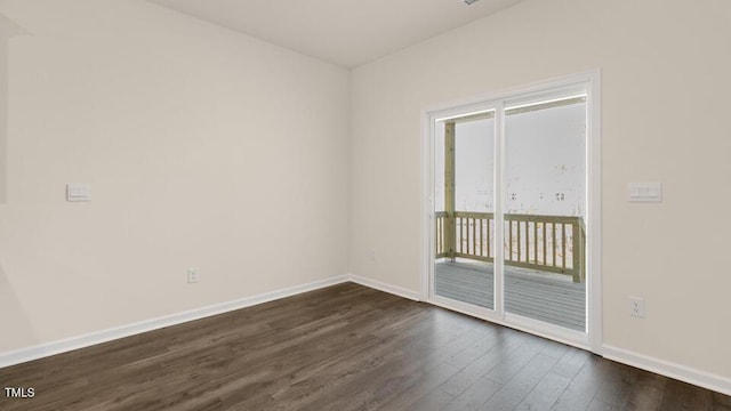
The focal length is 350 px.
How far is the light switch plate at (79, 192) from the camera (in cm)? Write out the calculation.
Opposite edges: (65, 192), (91, 192)
Physical size ~ 19.6 cm
Apparent size = 91 - 65 = 26 px
Distance = focal length * physical size / apparent size = 350 * 19.6 / 26 = 263.8 cm
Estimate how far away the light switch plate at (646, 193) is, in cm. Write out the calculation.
Opposite edges: (627, 192), (662, 192)
Physical size ~ 23.5 cm
Apparent size = 662 - 627 = 35 px
Distance = focal length * physical size / apparent size = 350 * 23.5 / 35 = 235.0 cm
